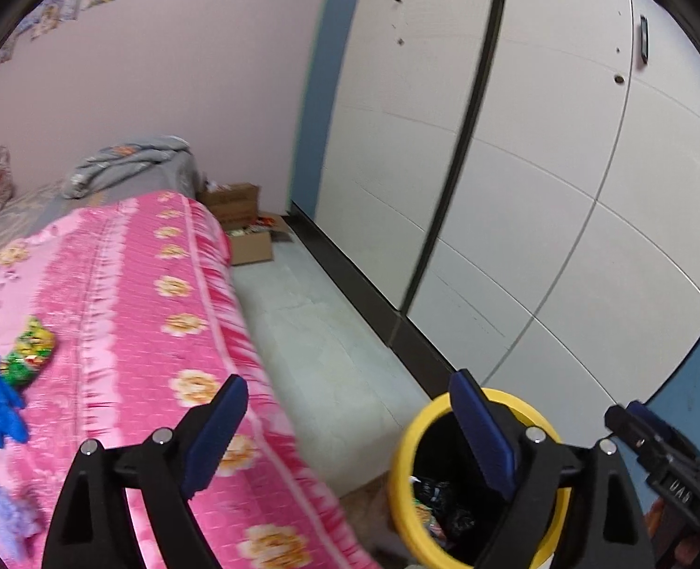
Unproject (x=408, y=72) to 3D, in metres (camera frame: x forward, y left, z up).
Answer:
(0.754, -0.195, 0.710)

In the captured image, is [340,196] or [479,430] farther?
[340,196]

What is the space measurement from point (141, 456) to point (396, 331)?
1.055m

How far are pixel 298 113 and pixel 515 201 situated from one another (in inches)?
53.42

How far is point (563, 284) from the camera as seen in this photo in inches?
20.20

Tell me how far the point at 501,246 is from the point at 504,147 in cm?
25.2

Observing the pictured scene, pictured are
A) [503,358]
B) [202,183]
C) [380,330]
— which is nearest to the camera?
[503,358]

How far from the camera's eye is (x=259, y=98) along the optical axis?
128.3cm

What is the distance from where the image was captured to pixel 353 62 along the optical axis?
969mm

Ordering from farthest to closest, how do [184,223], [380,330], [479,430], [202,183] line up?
[202,183] → [380,330] → [184,223] → [479,430]

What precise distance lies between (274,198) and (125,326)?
1577mm

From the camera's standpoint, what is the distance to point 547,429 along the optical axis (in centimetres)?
30.5

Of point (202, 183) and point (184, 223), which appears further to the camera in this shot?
point (202, 183)

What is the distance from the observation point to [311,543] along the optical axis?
154 millimetres

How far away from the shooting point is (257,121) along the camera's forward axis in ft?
4.473

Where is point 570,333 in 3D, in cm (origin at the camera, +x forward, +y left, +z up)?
(50.6, -50.0, -10.3)

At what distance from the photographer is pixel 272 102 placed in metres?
1.334

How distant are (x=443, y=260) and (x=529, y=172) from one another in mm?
371

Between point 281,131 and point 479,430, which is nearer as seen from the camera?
point 479,430

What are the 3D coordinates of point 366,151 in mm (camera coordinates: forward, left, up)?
(1033, -63, 517)

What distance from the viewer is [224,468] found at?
183mm

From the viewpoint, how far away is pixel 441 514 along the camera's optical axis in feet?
1.289

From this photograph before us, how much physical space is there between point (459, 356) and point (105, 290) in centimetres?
88.6
